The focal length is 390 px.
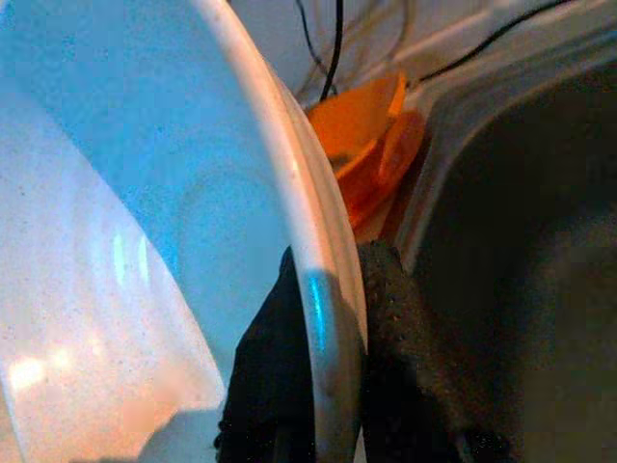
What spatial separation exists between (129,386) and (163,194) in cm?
8.2

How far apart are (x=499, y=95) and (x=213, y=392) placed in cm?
32.1

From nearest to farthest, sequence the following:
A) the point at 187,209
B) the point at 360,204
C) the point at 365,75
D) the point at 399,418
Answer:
the point at 399,418 → the point at 187,209 → the point at 360,204 → the point at 365,75

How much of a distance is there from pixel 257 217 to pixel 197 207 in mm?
30

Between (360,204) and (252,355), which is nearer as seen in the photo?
(252,355)

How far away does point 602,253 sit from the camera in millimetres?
347

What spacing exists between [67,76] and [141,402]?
0.408 ft

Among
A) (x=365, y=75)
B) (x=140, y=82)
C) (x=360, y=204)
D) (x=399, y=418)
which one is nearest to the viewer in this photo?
(x=399, y=418)

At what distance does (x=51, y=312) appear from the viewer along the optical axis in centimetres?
15.9

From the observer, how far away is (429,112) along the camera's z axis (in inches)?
14.69

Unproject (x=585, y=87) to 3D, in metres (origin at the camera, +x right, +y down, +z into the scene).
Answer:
(0.212, -0.106, 0.293)

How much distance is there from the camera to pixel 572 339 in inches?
12.68

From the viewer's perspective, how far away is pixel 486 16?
37.1cm

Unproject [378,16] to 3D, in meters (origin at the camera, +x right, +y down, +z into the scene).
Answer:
(0.074, -0.221, 0.407)

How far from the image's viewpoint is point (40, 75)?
0.123 meters

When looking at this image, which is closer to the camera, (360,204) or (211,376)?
(211,376)

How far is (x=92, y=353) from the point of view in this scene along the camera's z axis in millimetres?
160

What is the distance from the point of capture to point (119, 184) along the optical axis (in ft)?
0.486

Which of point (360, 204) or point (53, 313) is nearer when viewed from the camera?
point (53, 313)

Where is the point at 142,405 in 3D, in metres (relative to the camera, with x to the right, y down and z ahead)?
(-0.068, 0.073, 0.155)

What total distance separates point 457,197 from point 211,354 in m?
0.224

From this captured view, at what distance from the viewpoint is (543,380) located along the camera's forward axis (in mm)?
305

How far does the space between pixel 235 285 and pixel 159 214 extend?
1.68 inches
